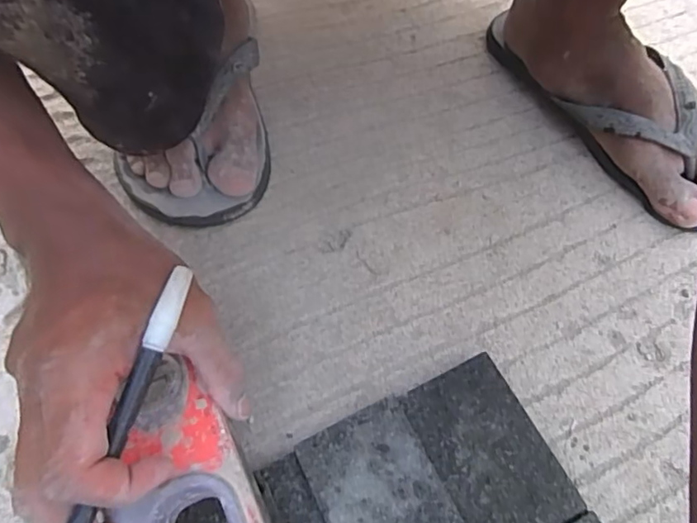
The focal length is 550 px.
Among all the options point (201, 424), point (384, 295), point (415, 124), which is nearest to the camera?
point (201, 424)

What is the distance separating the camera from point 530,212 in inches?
15.24

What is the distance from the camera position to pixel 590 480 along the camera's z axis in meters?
0.286

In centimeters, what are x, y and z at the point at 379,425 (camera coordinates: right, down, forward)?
(1.7, 8.6, 28.4)

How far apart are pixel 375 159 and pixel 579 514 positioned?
277 millimetres

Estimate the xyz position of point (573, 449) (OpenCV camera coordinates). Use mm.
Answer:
(129, 107, 295)

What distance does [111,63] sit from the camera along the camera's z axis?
274mm

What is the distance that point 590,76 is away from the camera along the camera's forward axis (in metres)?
0.390

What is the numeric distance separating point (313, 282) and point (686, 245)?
262mm

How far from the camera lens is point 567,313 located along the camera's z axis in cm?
34.1

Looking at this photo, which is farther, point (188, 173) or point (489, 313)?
point (188, 173)

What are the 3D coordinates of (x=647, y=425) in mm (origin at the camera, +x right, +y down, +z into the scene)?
(177, 96, 301)

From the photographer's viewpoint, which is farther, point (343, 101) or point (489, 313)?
point (343, 101)

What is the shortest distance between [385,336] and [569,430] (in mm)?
123

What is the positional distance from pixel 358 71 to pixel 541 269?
231mm

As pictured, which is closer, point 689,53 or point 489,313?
point 489,313

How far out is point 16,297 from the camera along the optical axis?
38.2 cm

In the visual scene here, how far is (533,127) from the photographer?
0.432 meters

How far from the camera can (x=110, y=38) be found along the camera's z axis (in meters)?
0.274

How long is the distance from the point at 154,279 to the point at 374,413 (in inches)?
5.00

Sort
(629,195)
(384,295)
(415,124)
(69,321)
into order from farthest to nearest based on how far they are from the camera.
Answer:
(415,124) → (629,195) → (384,295) → (69,321)

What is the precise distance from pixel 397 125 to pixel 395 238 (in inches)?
4.29

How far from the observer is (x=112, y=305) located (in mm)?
241
